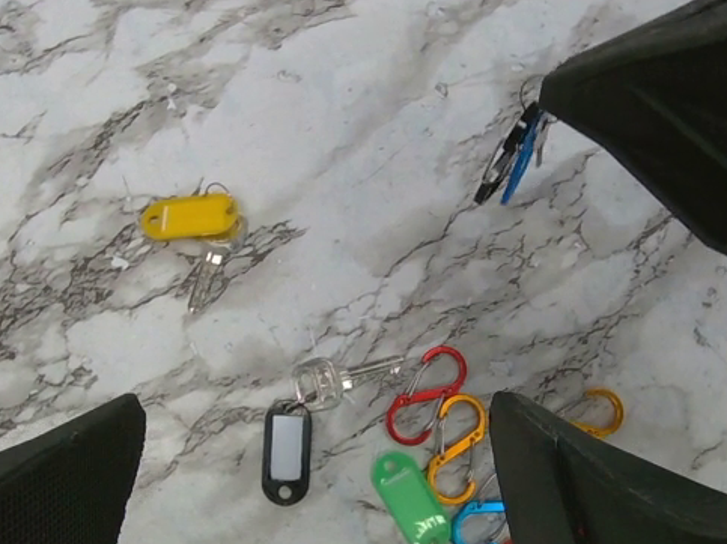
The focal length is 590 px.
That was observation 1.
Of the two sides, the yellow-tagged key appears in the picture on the left.
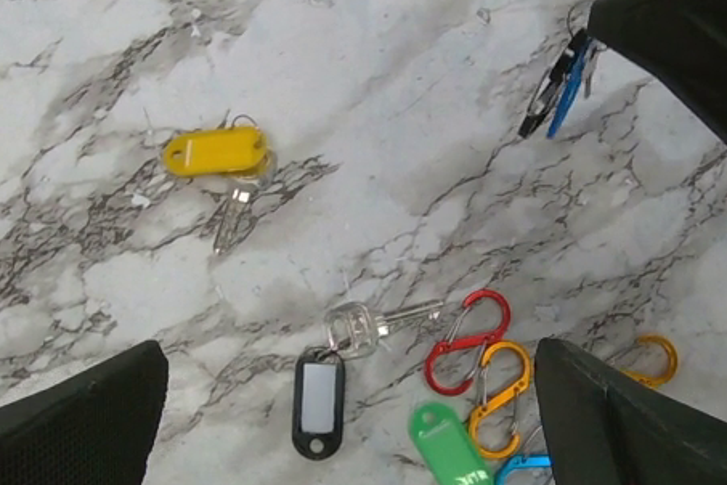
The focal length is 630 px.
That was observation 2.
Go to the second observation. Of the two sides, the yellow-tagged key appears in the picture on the left.
